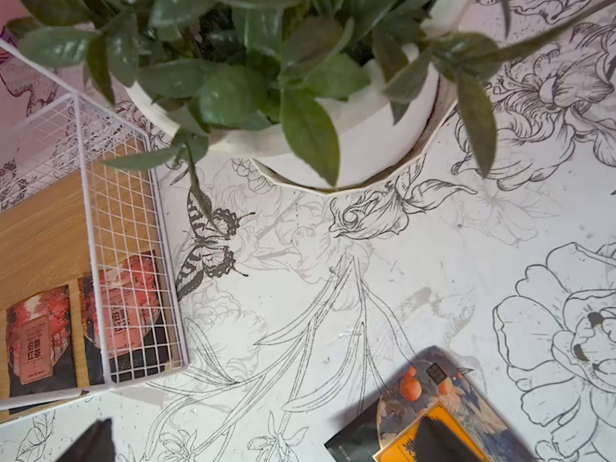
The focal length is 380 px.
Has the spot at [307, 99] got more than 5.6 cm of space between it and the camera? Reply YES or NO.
YES
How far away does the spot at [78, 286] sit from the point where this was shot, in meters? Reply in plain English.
The estimated depth of the spot at [78, 286] from the camera is 0.314 m.
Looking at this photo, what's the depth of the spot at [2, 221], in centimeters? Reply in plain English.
The depth of the spot at [2, 221] is 36.3 cm.
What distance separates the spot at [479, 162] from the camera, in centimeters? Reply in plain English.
In camera coordinates, the spot at [479, 162] has a depth of 11.0 cm.
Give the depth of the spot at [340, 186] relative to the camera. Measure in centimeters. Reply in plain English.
Seen from the camera, the spot at [340, 186] lies at a depth of 25.7 cm.
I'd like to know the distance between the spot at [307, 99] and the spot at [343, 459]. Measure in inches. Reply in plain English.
Measured in 3D, the distance from the spot at [307, 99] to the spot at [343, 459] is 8.3 in.
